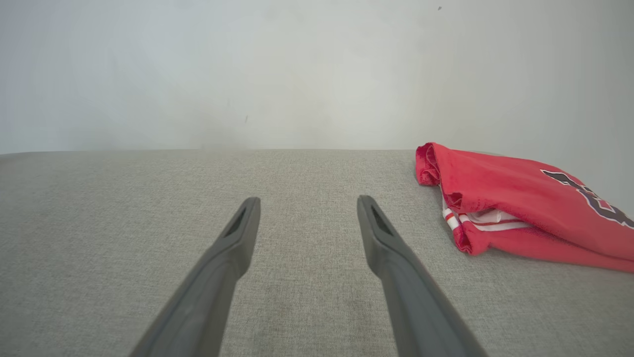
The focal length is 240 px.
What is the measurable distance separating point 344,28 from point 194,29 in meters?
0.283

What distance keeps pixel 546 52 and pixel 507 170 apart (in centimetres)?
36.1

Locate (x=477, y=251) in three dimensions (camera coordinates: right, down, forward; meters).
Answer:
(0.126, 0.058, 0.187)

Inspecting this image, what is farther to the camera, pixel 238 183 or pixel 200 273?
pixel 238 183

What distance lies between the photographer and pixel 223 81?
0.499m

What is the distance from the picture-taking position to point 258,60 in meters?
0.475

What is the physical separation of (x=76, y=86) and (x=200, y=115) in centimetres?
28.9

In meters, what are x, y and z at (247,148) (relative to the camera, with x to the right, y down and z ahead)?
(-0.161, -0.068, 0.573)

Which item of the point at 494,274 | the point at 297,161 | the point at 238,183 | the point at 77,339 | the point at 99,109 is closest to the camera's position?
the point at 77,339

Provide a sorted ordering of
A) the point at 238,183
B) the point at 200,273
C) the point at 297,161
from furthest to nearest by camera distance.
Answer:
the point at 297,161 > the point at 238,183 > the point at 200,273

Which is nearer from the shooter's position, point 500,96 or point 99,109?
point 500,96

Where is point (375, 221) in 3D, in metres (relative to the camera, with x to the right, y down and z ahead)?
(0.023, 0.017, 0.094)

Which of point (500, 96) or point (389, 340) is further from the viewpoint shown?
point (500, 96)

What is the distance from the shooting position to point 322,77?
1.588 ft

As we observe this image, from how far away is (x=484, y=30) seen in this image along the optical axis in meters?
0.424

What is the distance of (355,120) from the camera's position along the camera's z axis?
1.719 feet

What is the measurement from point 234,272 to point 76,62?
2.289 ft

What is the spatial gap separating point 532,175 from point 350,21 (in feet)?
1.219

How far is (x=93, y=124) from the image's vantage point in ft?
1.849

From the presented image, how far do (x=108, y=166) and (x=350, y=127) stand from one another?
428 millimetres

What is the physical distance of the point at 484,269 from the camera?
18.5 centimetres

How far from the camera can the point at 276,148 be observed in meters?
0.567

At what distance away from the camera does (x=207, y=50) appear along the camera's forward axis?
1.542ft
